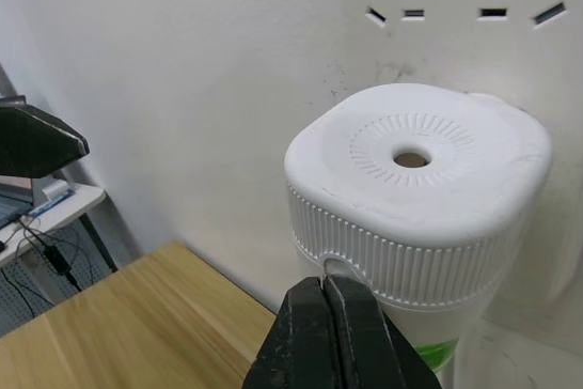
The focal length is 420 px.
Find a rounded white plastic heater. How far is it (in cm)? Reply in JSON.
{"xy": [414, 180], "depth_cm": 9.0}
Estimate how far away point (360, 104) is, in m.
0.118
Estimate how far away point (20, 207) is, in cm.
91.9
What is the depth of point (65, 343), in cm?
50.2
